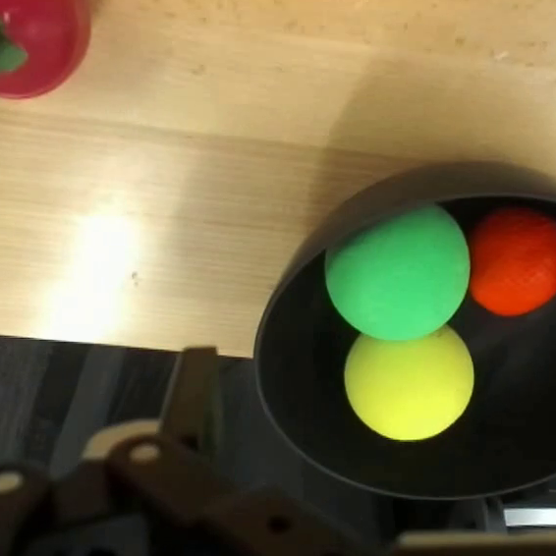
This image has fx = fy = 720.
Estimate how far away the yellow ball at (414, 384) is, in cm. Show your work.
True size ≈ 5.7 cm
Opposite edges: (345, 392), (474, 379)
Size in the image = √((474 − 345)² + (392 − 379)²) = 130 px
Depth = focal length × true size ÷ size in the image = 720 × 5.7 ÷ 130 = 31.6 cm
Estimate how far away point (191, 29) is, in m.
0.269
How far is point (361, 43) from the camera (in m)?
0.271
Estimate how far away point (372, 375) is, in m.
0.313
